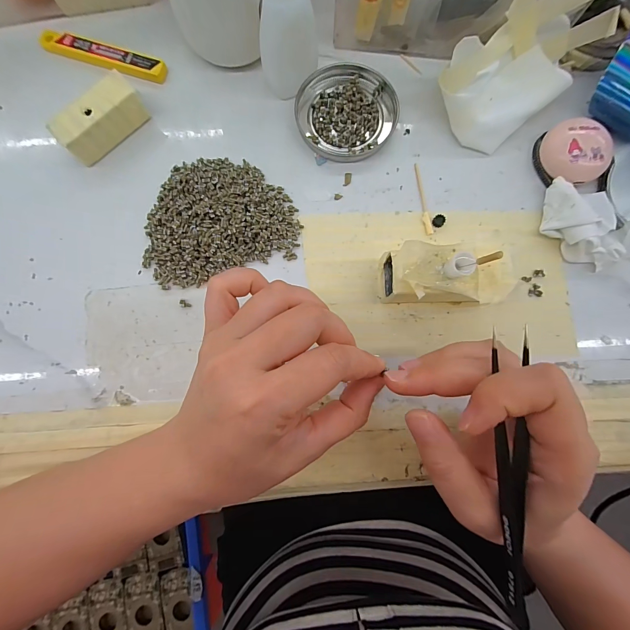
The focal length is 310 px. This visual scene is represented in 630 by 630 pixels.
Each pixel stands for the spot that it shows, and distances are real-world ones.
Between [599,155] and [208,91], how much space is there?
0.996ft

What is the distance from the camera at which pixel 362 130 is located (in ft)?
0.82

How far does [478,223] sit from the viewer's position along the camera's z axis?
9.59 inches

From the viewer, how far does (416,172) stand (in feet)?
0.82

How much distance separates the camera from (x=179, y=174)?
24.0 centimetres

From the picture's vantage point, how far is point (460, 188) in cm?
24.6

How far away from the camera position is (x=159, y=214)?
0.769 ft

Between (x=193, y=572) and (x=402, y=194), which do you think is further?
(x=193, y=572)

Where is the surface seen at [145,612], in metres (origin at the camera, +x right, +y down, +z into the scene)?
(-0.241, 0.422, 0.446)

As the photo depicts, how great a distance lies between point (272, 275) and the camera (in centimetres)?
23.6

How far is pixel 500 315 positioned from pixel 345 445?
147mm

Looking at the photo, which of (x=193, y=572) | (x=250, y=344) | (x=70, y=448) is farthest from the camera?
(x=193, y=572)

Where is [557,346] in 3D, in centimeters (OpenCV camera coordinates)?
(17.7, 2.3, 23.0)

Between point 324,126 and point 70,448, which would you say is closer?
point 70,448

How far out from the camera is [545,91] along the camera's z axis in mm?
239

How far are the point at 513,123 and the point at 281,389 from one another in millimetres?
272

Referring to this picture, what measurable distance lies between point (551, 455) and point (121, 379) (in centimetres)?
25.5

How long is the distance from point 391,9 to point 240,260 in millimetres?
215

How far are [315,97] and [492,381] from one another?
0.812ft

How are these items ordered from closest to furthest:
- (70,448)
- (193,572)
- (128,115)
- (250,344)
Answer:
(250,344)
(70,448)
(128,115)
(193,572)

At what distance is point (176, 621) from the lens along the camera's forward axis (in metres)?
0.45

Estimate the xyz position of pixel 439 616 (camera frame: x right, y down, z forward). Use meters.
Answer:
(0.079, 0.191, 0.200)

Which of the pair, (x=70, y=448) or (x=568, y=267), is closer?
(x=70, y=448)
